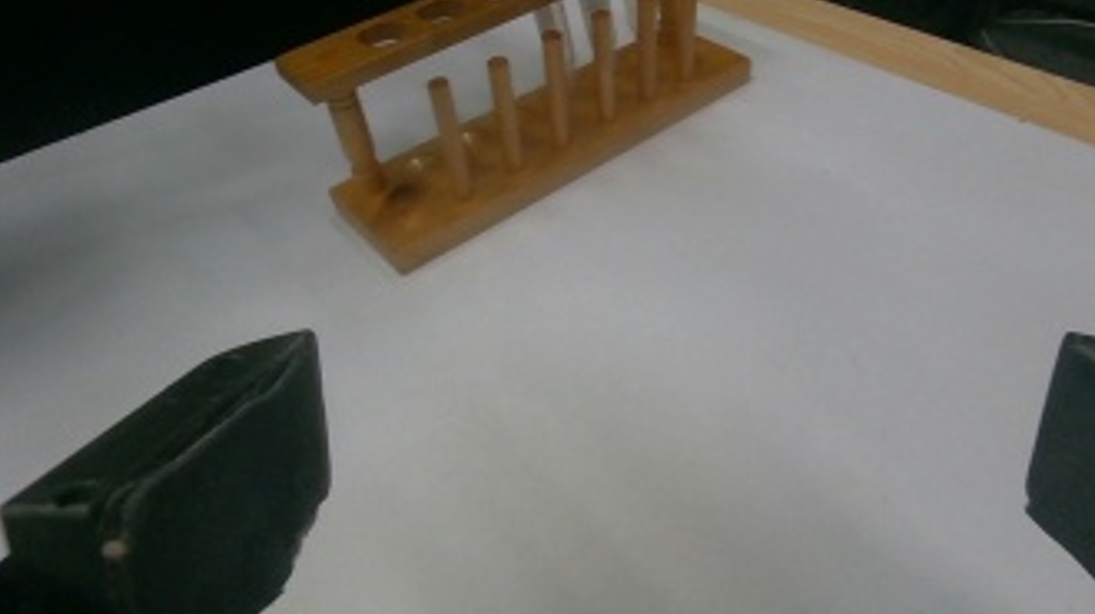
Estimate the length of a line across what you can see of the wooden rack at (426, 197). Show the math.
Real size ≈ 19.6 cm
Edges: (350, 161), (695, 14)
Size in the image = sqrt((695 - 350)^2 + (161 - 14)^2) = 375 px
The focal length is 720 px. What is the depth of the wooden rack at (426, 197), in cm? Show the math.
Depth = focal length * real size / size in the image = 720 * 19.6 / 375 = 37.6 cm
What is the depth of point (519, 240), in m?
0.34
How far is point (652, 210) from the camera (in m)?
0.35
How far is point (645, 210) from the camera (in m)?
0.35
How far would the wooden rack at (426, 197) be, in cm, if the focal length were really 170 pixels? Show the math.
Depth = focal length * real size / size in the image = 170 * 19.6 / 375 = 8.9 cm
